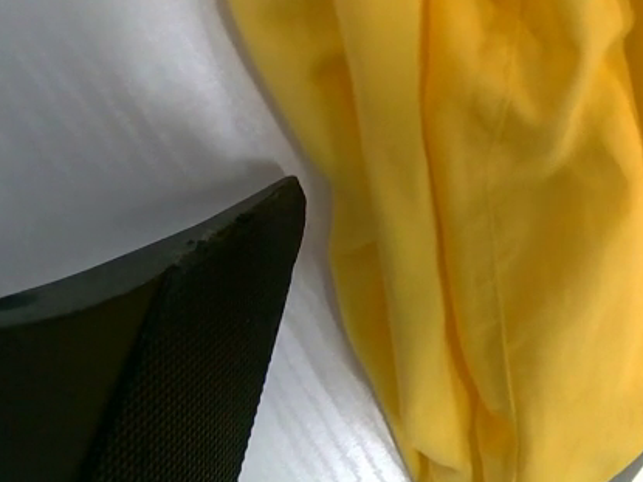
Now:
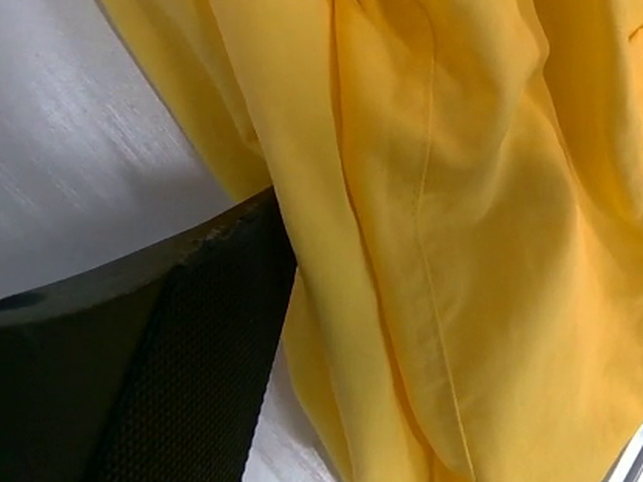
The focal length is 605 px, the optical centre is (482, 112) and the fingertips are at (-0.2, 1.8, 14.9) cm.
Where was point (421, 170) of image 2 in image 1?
[497, 123]
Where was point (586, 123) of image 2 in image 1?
out of view
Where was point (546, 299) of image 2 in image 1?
[602, 264]
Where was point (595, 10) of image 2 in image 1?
out of view
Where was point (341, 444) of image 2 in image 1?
[393, 373]
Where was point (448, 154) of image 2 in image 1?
[524, 110]
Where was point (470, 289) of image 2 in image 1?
[529, 240]
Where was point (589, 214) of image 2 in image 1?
out of view
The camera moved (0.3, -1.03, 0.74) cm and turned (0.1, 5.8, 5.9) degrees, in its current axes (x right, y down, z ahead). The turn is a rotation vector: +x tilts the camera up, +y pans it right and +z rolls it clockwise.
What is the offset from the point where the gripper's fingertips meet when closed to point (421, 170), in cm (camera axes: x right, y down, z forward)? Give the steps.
In image 1: (497, 123)
Lens distortion: small
With the camera's turn undone = (497, 123) rotated by (-0.1, -5.8, -5.9) degrees = (437, 126)
Parallax in y = 126 − 170 = -44 px
Pixels from centre = 126 − 112 = 14 px
Depth = (focal length × move down − pixels from centre × move ahead) / parallax = (605 × (-1.03) − 14 × 0.74) / (-44) = (-623.15 − 10.36) / (-44) = -633.51 / (-44) = 14.4 cm
Right of the camera = (x − centre x) × depth / focal length = (421 − 482) × 14.4 / 605 = -1.5 cm
Down from the camera = (y − centre y) × depth / focal length = (170 − 112) × 14.4 / 605 = 1.4 cm
Offset = (right, down, depth) − fingertips = (-1.5, 1.4, 14.4) − (-0.2, 1.8, 14.9) = (-1.3, -0.4, -0.5) cm
Between the fingers? yes
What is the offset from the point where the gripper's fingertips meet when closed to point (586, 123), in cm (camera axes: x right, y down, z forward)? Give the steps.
In image 1: out of view, so can't triangulate
Depth by eye ≈ 16.1 cm
Right of the camera = (x − centre x) × depth / focal length = (586 − 482) × 16.1 / 605 = 2.8 cm
Down from the camera = (y − centre y) × depth / focal length = (123 − 112) × 16.1 / 605 = 0.3 cm
Offset = (right, down, depth) − fingertips = (2.8, 0.3, 16.1) − (-0.2, 1.8, 14.9) = (3.0, -1.5, 1.2) cm
Between the fingers? no
